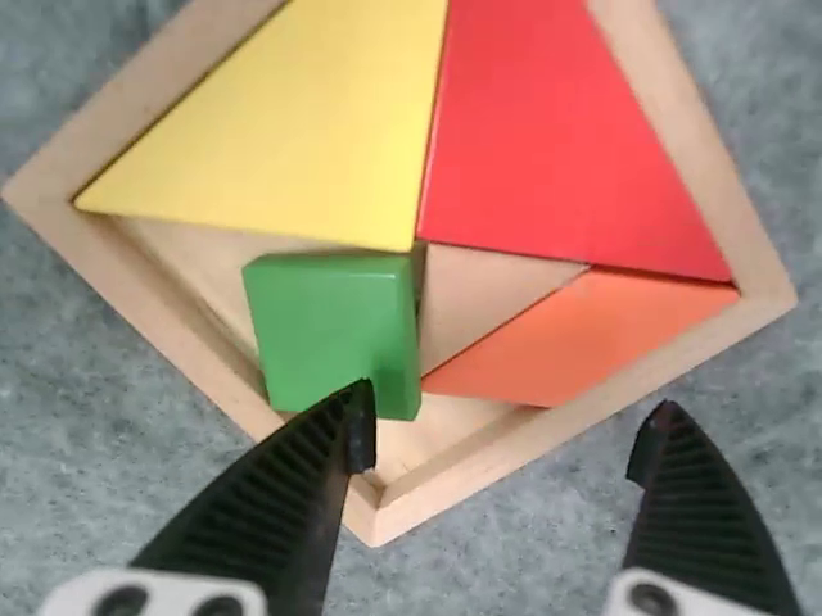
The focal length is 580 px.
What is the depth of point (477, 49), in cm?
11.2
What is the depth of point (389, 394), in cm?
13.1
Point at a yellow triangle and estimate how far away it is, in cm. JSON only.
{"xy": [297, 128], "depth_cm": 11.7}
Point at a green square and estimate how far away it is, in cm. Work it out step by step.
Pixel: (337, 327)
Endpoints: (256, 338), (417, 334)
Apparent size = √((417 - 256)² + (338 - 334)²) = 161 px
True size ≈ 3.7 cm
Distance = focal length · true size / apparent size = 580 · 3.7 / 161 = 13.3 cm
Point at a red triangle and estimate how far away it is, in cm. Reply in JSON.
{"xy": [552, 128], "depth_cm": 11.7}
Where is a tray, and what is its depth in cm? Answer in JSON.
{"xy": [578, 406], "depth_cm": 14.1}
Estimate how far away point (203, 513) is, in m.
0.086
